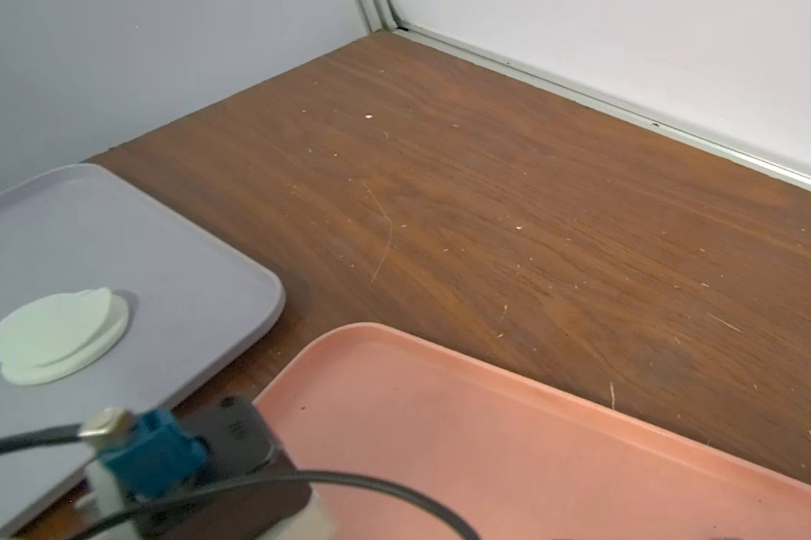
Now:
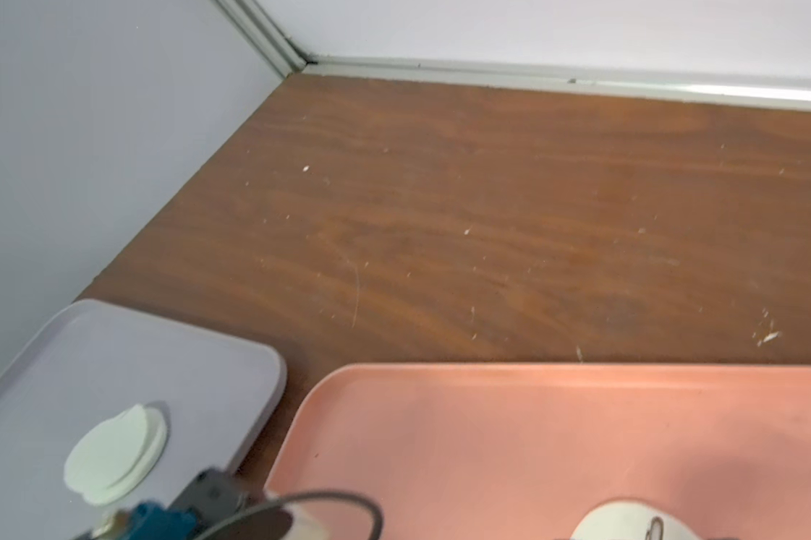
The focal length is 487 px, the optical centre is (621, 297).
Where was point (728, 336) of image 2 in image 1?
[782, 425]
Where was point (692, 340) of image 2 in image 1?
[741, 416]
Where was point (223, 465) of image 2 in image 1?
[176, 384]
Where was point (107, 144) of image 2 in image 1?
[179, 26]
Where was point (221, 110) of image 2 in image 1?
[301, 38]
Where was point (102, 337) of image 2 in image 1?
[95, 208]
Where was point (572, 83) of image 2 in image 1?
[659, 124]
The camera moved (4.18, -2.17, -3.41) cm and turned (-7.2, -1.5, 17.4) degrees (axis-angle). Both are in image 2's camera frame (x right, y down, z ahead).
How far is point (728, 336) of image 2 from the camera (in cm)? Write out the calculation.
In image 1: (782, 425)
Lens distortion: small, but non-square pixels can throw off triangulation
Depth by eye ≈ 31.9 cm
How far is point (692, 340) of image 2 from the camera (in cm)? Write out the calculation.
In image 1: (741, 416)
Lens distortion: small, but non-square pixels can throw off triangulation
Depth by eye ≈ 32.3 cm
